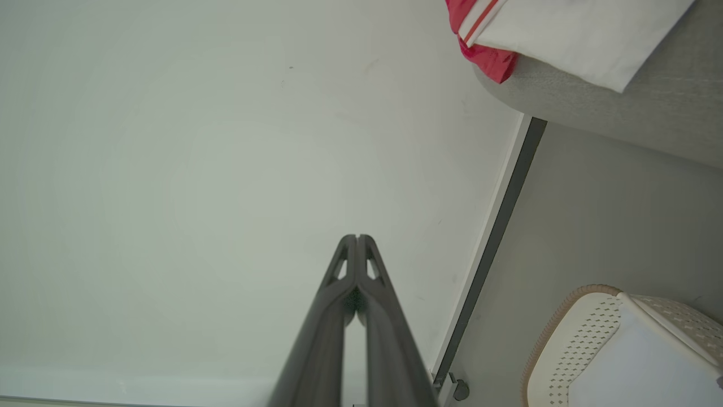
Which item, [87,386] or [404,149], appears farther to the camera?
[87,386]

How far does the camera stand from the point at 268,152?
635mm

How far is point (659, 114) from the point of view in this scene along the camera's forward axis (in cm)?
15.8

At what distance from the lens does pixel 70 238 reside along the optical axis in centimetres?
70.5

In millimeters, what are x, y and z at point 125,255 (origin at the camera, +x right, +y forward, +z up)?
(-643, 740, -83)

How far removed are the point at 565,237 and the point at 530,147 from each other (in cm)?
22.9

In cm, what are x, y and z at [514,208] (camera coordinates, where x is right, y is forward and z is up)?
(42.4, 74.6, 4.6)

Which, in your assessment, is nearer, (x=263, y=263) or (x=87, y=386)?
(x=263, y=263)

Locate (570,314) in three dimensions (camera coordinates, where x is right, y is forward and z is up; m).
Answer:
(0.308, 0.391, -0.130)

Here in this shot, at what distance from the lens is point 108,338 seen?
2.892 ft

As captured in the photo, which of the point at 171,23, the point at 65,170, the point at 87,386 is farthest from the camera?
the point at 87,386

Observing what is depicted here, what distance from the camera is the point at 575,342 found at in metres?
0.418

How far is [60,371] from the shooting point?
94.7 centimetres

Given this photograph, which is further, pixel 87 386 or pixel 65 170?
pixel 87 386

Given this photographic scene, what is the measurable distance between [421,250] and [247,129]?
538 mm

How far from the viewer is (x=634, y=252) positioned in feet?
1.429

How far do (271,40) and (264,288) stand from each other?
0.627 m

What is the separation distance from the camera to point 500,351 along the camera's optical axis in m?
0.767

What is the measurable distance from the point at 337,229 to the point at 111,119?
56.2 centimetres

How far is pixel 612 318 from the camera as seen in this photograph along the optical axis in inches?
15.22

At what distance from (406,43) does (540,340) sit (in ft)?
1.948

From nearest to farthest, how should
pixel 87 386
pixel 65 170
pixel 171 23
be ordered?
1. pixel 171 23
2. pixel 65 170
3. pixel 87 386

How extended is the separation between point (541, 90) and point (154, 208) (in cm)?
81.4
